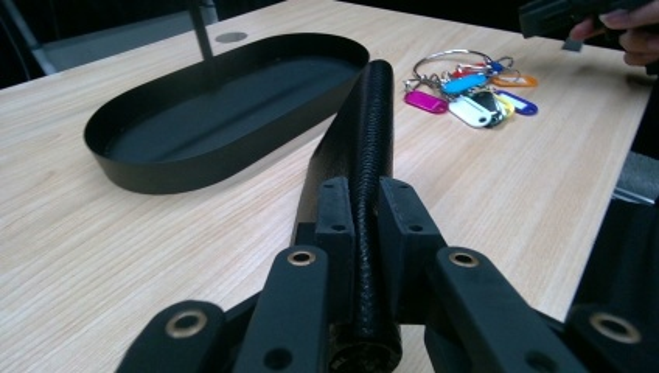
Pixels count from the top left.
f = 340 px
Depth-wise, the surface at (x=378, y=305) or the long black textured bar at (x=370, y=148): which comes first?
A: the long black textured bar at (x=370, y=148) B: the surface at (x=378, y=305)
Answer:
B
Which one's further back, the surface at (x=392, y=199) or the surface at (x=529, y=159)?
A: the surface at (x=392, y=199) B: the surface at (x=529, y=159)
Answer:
B
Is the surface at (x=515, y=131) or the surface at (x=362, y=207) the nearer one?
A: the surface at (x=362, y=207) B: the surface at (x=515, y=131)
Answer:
A
